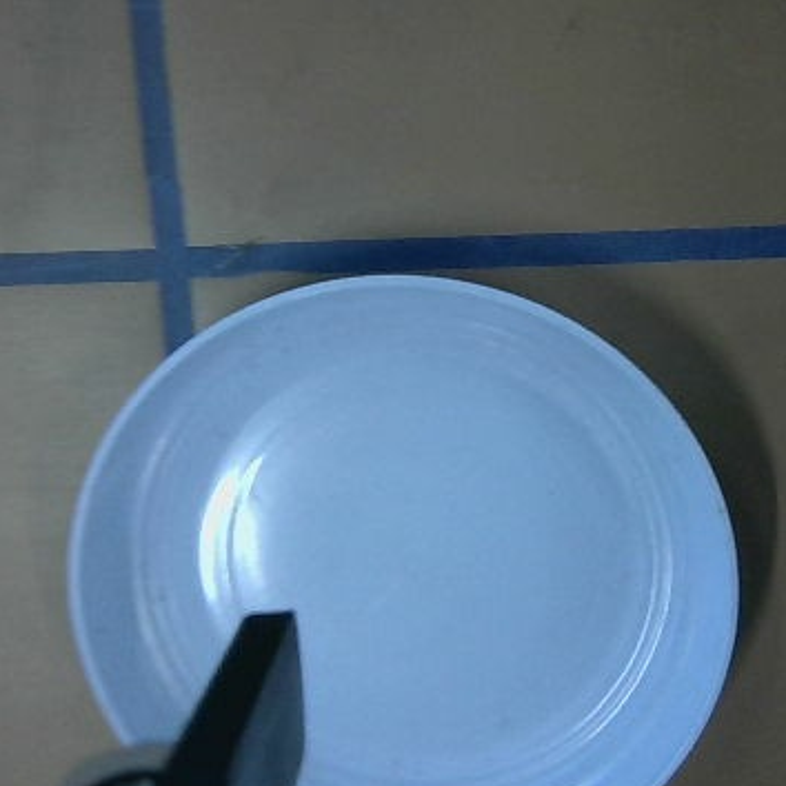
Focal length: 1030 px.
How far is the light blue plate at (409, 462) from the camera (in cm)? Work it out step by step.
Actual size ≈ 19.7 cm
Edge pixels: (74, 536), (731, 536)
Apparent size = 731 − 74 = 657 px
Depth = focal length × actual size / apparent size = 1030 × 19.7 / 657 = 30.9 cm
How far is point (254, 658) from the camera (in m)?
0.131
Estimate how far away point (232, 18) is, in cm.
30.3
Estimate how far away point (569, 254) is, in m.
0.312
